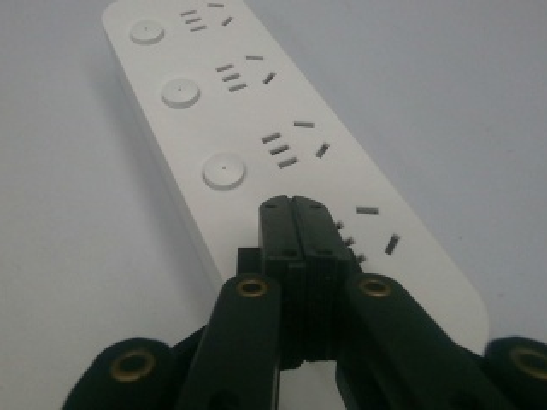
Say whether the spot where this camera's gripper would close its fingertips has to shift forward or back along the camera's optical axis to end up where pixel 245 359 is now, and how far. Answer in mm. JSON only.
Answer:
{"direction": "back", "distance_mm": 60}

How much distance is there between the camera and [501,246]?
160 millimetres

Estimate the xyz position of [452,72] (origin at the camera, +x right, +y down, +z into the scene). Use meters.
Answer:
(0.099, -0.074, 0.212)

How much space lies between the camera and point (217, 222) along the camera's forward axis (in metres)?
0.12

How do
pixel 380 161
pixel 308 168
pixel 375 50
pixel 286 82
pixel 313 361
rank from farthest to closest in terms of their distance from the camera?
1. pixel 375 50
2. pixel 380 161
3. pixel 286 82
4. pixel 308 168
5. pixel 313 361

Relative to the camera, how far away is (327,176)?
0.430 ft

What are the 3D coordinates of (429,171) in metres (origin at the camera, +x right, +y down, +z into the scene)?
(0.072, -0.015, 0.177)

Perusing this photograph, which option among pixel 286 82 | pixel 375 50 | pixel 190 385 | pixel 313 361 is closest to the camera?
pixel 190 385

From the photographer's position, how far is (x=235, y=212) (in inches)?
4.78

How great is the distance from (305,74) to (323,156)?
0.09 m

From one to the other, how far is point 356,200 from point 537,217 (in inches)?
3.79

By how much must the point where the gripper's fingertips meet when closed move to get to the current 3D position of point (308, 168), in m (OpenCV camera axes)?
(0.011, -0.019, 0.019)

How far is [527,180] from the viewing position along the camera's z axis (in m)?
0.18

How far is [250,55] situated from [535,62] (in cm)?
17.1

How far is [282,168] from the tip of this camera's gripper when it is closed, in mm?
27

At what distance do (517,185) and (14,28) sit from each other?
0.28 m

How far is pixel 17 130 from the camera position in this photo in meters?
0.17

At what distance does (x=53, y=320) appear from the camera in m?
0.13

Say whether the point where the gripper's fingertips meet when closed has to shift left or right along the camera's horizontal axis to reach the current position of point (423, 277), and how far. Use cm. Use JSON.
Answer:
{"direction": "right", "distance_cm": 4.3}

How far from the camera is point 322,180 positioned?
130 millimetres

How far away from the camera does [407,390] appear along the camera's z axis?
49mm

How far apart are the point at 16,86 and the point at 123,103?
5.9 centimetres

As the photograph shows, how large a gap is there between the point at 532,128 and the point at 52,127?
0.780 feet

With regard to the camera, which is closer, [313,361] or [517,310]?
[313,361]

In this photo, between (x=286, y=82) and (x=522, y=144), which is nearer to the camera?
(x=286, y=82)

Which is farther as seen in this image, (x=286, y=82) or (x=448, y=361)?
(x=286, y=82)

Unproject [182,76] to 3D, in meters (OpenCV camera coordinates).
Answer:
(-0.038, -0.054, 0.152)
